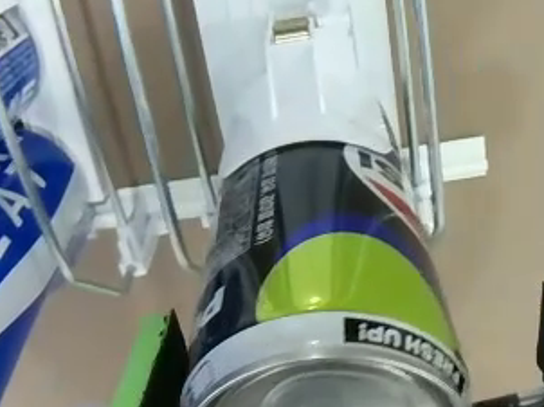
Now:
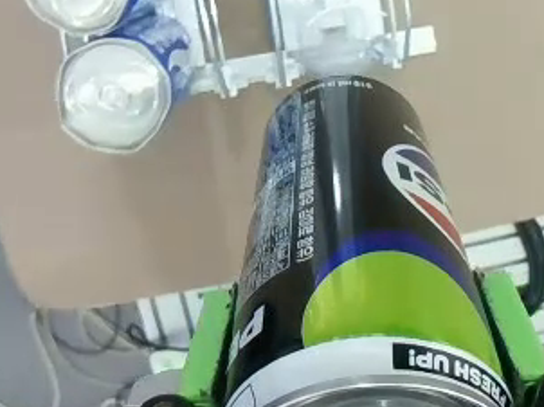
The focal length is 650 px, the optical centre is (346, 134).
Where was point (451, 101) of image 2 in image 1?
[502, 241]
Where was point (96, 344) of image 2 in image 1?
hidden
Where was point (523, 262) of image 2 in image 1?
out of view
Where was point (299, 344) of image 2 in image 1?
on the gripper
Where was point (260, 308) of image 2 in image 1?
on the gripper
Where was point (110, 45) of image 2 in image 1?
out of view
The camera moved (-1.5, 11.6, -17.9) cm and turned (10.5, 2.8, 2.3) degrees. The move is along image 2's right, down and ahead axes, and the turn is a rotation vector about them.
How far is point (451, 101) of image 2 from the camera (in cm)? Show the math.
In image 1: (502, 241)
Lens distortion: small
Without the rotation = (502, 241) rotated by (-10.5, -2.8, -2.3) degrees = (482, 361)
Shift in y = 361 - 101 = 260 px
Pixels from centre = 361 - 134 = 227 px
Depth = (focal length · move down - pixels from centre · move ahead) / shift = (650 · 11.6 - 227 · (-17.9)) / 260 = (7540 - (-4063.3)) / 260 = 11603.3 / 260 = 44.6 cm
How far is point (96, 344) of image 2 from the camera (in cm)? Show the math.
In image 1: hidden, so can't triangulate
Depth by eye ≈ 144.6 cm
